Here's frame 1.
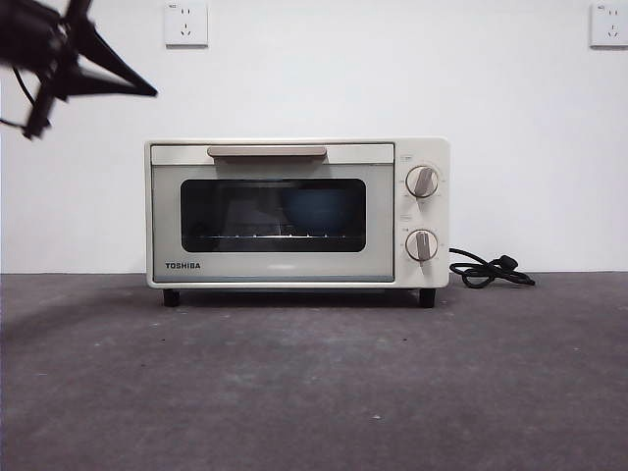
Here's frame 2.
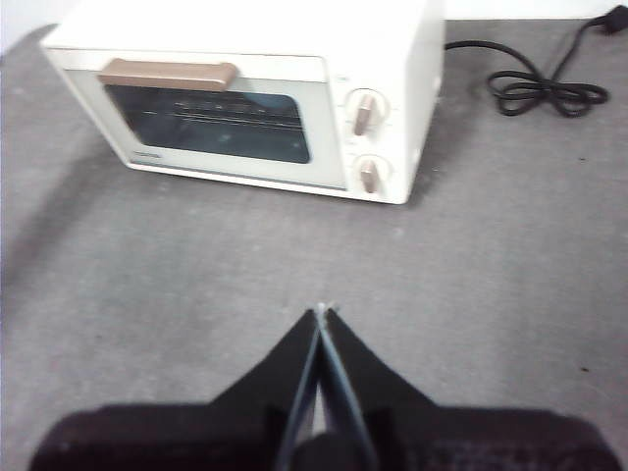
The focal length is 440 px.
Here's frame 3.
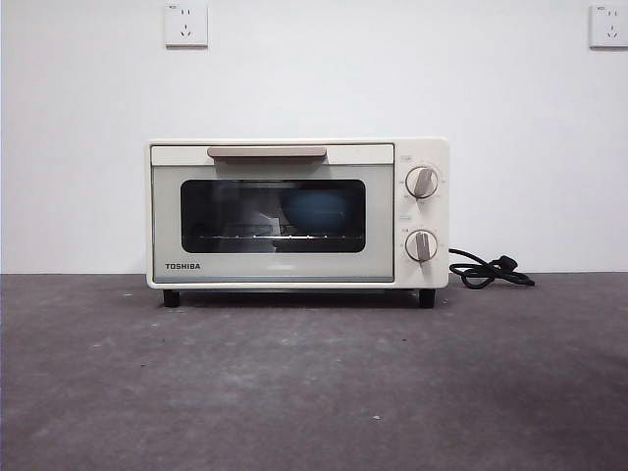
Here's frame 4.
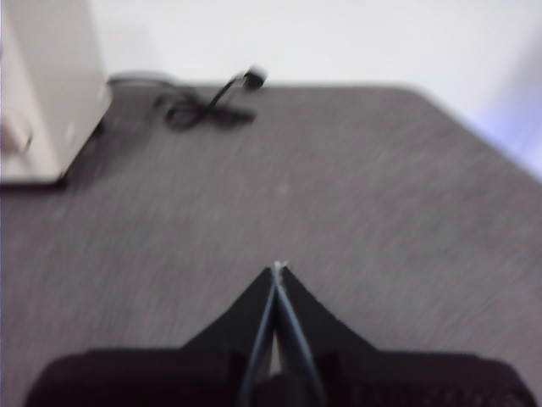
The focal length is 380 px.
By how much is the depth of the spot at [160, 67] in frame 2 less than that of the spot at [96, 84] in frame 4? 6.6 centimeters.
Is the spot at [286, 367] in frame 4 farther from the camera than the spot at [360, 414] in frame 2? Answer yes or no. Yes.
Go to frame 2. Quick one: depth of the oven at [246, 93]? 41.2 centimeters.
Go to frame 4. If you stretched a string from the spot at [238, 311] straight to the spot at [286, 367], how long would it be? 2.3 centimeters.
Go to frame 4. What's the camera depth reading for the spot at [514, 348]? 27.4 centimeters.
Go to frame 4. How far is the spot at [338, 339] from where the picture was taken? 8.3 centimeters.
